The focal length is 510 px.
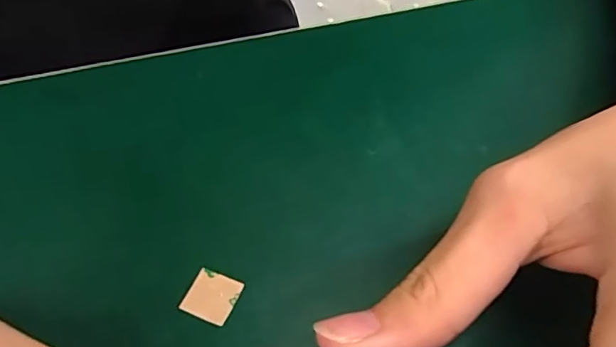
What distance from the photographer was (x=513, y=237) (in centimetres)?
12.9

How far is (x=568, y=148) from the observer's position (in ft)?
0.448

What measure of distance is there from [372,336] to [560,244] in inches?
2.08

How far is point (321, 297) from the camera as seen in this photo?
0.523 ft

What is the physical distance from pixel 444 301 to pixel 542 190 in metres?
0.038

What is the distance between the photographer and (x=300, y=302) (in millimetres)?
159

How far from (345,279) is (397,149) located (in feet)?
0.204

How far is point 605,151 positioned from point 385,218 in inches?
2.91

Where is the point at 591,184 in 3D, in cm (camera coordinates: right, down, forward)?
(7.1, 0.3, 12.6)

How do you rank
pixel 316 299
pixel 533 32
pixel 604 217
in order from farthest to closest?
pixel 533 32 > pixel 316 299 > pixel 604 217

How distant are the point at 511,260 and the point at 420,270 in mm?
23

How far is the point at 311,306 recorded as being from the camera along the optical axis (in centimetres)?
15.8

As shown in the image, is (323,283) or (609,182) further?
(323,283)

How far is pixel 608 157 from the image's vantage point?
128 millimetres

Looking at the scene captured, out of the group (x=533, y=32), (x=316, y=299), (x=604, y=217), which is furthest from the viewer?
(x=533, y=32)

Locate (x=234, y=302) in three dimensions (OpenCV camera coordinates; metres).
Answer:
(-0.023, 0.041, 0.161)

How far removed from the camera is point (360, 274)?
164mm

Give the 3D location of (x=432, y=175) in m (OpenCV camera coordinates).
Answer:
(0.047, 0.001, 0.192)

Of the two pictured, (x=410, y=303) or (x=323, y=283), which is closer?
(x=410, y=303)

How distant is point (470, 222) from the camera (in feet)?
0.436

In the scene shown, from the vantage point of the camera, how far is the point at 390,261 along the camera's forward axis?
0.167 m

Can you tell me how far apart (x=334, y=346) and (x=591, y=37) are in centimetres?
22.7
